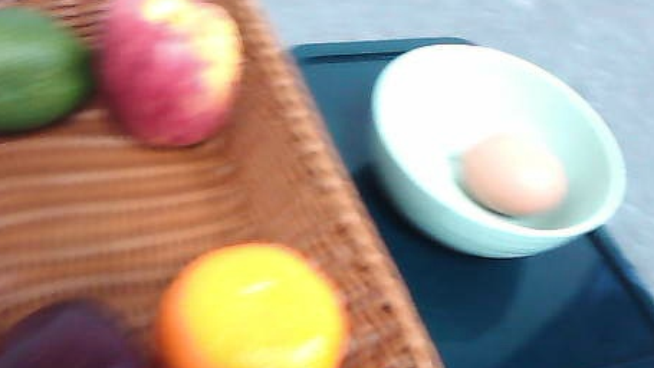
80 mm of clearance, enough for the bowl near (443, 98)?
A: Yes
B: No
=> B
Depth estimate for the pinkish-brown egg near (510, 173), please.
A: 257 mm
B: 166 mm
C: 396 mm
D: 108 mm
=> C
